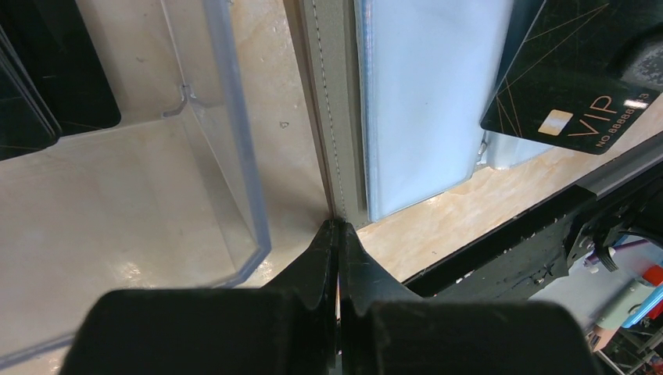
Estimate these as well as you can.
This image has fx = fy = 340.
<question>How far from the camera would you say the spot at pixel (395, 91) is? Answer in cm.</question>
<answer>I'd say 11.7 centimeters.</answer>
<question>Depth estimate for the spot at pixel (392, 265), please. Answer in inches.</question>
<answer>That's 7.7 inches.</answer>
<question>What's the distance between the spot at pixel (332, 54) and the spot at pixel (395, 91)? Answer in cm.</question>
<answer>2.7 centimeters or so.</answer>
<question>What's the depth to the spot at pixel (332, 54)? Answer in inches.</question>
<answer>I'd say 4.1 inches.</answer>
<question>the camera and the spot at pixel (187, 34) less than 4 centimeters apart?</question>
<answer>No.</answer>
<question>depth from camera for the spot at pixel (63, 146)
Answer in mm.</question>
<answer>The camera is 86 millimeters from the spot at pixel (63, 146).</answer>
